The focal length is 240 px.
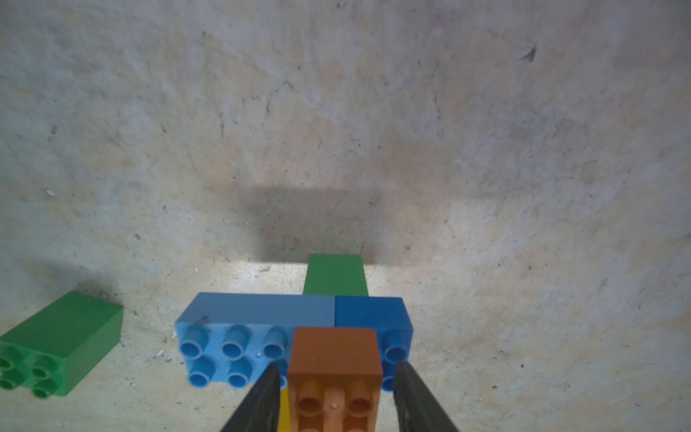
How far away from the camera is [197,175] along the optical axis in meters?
0.132

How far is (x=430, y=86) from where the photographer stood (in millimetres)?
117

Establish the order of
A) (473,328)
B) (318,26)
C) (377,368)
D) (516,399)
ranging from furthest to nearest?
1. (516,399)
2. (473,328)
3. (318,26)
4. (377,368)

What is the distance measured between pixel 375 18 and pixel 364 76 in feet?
0.070

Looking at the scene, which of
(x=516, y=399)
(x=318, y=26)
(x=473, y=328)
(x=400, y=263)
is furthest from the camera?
(x=516, y=399)

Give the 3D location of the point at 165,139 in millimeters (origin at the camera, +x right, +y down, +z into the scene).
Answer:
(-91, -43, 125)

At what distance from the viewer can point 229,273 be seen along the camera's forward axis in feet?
0.508

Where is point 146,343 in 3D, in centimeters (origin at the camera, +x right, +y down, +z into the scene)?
(-14.3, 7.8, 17.7)

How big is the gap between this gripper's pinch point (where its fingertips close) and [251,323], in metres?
0.040

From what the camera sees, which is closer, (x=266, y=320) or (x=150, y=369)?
(x=266, y=320)

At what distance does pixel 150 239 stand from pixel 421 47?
177mm

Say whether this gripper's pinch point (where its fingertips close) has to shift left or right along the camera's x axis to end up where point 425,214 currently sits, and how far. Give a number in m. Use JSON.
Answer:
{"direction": "right", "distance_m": 0.049}

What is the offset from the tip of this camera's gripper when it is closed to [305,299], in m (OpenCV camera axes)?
(-0.017, -0.021, 0.013)

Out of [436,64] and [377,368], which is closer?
[377,368]

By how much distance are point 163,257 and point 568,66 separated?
0.782 ft

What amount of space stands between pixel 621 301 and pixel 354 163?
208mm

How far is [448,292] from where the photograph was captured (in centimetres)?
16.3

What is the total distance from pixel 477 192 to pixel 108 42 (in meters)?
0.194

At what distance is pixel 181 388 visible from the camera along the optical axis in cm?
19.5

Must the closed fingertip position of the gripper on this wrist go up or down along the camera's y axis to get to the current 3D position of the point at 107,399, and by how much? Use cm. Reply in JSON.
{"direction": "down", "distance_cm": 8.0}

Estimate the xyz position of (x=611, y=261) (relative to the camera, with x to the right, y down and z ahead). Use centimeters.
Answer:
(17.4, 1.9, 15.6)

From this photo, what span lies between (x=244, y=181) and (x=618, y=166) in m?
0.206

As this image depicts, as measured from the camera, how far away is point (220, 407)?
20.4cm

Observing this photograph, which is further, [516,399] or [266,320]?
[516,399]

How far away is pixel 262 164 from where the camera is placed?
0.130 meters

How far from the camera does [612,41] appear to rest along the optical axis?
0.112 m

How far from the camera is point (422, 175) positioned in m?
0.133
